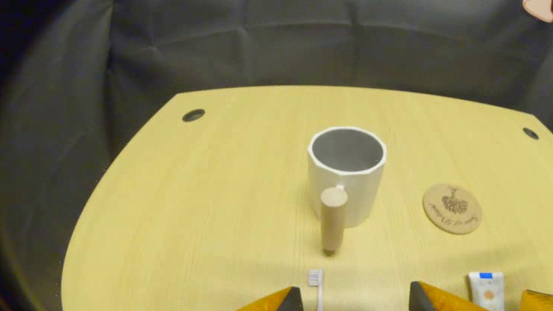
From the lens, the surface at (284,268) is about 234 mm away.
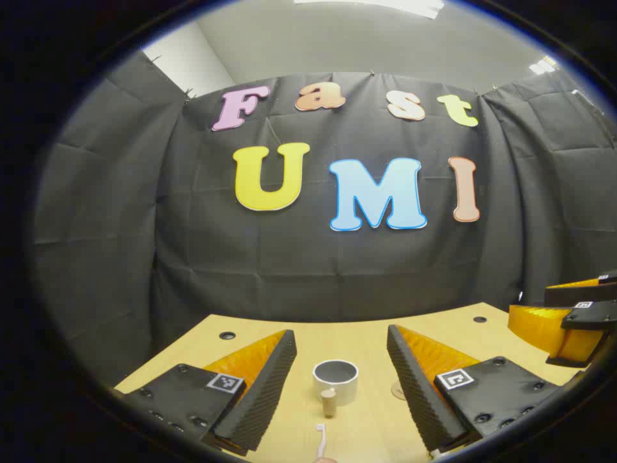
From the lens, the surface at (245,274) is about 757 mm away.
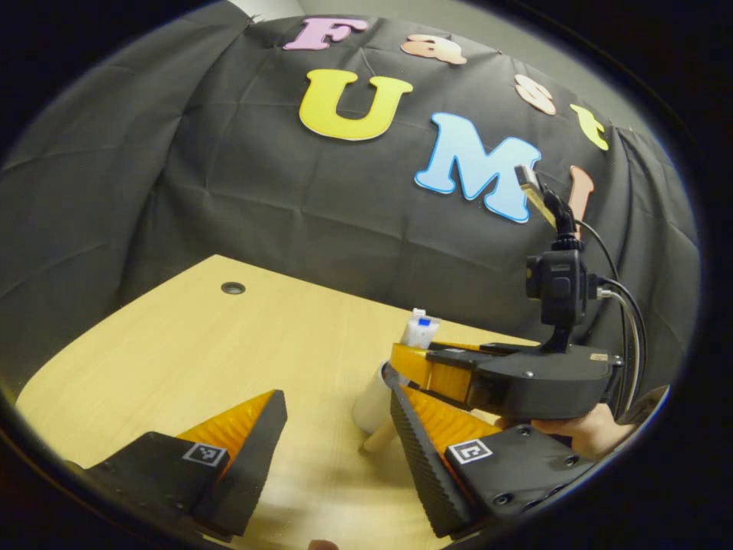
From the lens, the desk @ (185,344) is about 311 mm away.
